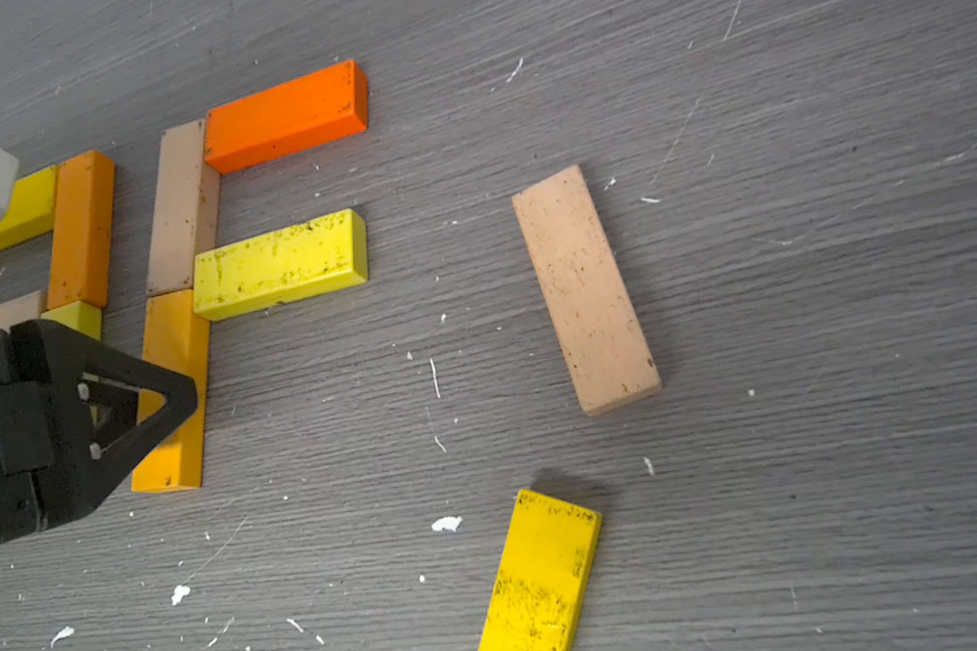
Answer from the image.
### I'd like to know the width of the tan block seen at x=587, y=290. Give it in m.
approximately 0.029 m

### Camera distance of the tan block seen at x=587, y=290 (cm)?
approximately 22.4 cm

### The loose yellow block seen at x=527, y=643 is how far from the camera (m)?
approximately 0.206 m

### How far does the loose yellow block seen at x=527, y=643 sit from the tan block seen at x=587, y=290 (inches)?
approximately 4.8 in

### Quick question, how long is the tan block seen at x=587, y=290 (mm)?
approximately 90 mm

